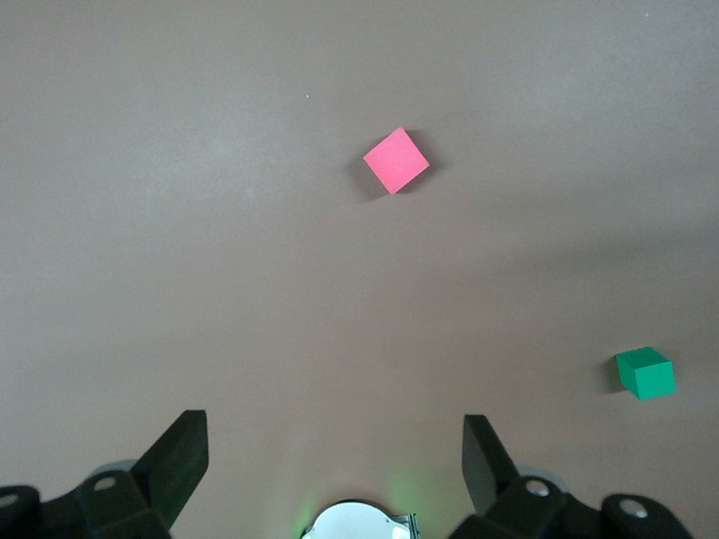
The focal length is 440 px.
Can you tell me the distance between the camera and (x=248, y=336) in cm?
66.3

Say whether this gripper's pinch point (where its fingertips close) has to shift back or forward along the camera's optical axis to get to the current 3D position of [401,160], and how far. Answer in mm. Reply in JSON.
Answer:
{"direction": "forward", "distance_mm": 374}

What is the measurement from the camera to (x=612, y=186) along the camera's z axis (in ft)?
1.911

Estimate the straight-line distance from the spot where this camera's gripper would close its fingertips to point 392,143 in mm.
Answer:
435

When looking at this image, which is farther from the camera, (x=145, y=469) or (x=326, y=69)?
(x=326, y=69)

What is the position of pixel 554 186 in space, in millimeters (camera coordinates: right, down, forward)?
(259, -118, 587)

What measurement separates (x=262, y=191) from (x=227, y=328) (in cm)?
21.5

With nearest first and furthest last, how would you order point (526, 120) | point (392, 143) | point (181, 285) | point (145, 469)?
1. point (145, 469)
2. point (392, 143)
3. point (526, 120)
4. point (181, 285)

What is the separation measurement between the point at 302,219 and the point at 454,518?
54.9cm

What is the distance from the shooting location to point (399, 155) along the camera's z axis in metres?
0.537

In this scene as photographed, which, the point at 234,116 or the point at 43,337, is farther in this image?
the point at 43,337

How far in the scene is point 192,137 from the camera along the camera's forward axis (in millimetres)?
598

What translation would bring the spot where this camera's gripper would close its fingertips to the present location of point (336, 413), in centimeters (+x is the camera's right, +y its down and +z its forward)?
(-3.2, 15.8, 52.1)

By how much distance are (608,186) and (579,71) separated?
0.509 ft

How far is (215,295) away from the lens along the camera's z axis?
651 millimetres

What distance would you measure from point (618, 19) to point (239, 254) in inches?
22.89

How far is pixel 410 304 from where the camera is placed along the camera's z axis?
637mm

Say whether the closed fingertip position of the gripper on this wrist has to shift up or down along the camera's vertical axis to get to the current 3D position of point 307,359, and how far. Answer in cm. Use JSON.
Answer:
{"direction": "down", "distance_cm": 6.9}

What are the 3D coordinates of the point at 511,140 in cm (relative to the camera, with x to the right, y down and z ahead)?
(19.7, -17.7, 57.6)

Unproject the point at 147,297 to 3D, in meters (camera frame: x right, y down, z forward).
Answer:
(-0.327, 0.034, 0.657)

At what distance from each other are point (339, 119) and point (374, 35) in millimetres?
113

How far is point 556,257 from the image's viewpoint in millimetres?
609

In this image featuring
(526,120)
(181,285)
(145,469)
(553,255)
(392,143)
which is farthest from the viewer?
(181,285)

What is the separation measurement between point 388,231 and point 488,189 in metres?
0.148

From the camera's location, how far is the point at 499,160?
58.3 centimetres

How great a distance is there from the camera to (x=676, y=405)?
0.651 m

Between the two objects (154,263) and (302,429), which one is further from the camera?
(302,429)
